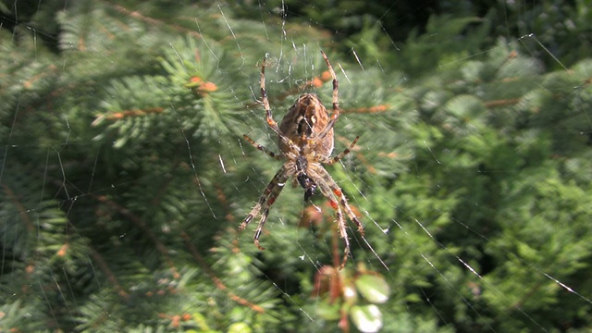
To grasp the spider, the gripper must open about 3 centimeters.
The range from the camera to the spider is 21 centimeters.
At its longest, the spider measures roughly 6 centimeters.
